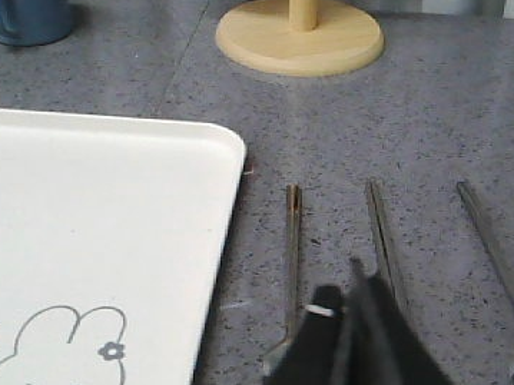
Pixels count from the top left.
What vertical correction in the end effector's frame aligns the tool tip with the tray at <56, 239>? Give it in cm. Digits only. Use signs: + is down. 11.5
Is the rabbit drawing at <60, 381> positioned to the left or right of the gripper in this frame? left
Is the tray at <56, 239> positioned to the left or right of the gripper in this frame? left
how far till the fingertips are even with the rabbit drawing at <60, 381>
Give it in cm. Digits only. 15.7
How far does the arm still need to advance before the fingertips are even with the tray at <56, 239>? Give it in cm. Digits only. 24.7
